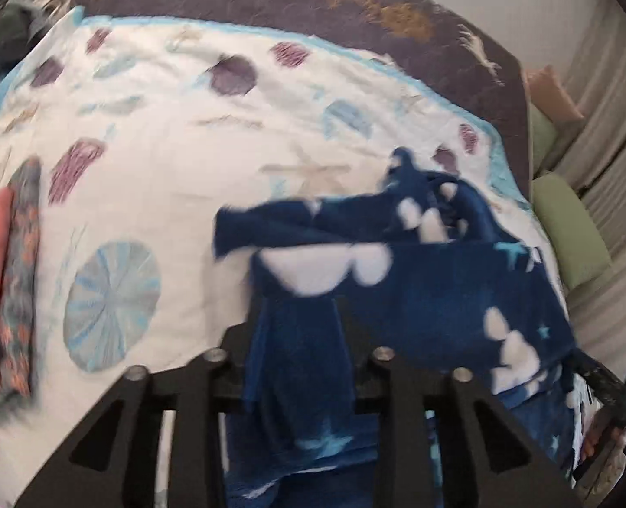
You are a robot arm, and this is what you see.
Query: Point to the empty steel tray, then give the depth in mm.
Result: I can't answer that: there isn't an empty steel tray in the photo.
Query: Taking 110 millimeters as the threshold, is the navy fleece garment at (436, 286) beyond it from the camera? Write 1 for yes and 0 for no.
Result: 1
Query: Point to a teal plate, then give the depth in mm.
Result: I can't find the teal plate in this picture.
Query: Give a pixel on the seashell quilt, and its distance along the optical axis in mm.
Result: (172, 138), 258 millimeters
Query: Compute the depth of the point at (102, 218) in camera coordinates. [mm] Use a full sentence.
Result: In this image, the depth of the point at (102, 218) is roughly 191 millimeters.
